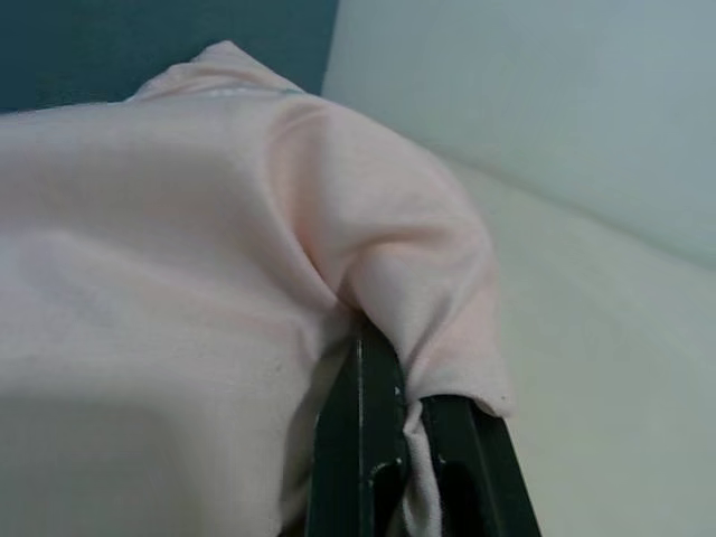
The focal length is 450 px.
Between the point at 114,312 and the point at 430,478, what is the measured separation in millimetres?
61

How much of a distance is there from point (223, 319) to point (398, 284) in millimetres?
35

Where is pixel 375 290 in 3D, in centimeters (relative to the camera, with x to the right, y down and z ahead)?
(0.3, 0.5, 8.8)

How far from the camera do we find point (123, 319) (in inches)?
3.19

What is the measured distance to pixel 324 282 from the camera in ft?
0.311

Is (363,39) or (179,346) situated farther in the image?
(363,39)

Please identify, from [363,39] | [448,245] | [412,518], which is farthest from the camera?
[363,39]

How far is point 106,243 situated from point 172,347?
0.081 feet

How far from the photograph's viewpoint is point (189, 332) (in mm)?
84

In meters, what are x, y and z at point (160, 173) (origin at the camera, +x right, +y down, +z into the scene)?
(-0.036, -0.016, 0.083)

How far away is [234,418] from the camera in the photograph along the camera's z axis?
7.7cm

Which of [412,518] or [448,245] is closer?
[412,518]

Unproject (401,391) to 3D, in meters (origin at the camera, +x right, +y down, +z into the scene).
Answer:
(0.007, 0.021, 0.074)

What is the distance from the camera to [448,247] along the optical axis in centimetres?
9.4

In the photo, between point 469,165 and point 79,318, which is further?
point 469,165

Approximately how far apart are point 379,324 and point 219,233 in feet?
0.118

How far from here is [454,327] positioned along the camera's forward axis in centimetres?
8.2

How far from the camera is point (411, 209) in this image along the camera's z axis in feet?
0.311

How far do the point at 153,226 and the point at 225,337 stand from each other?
25 millimetres

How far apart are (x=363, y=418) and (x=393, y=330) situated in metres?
0.018

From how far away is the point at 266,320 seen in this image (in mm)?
92

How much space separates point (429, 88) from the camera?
827 mm

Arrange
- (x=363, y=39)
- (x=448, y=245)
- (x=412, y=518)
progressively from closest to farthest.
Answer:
(x=412, y=518), (x=448, y=245), (x=363, y=39)
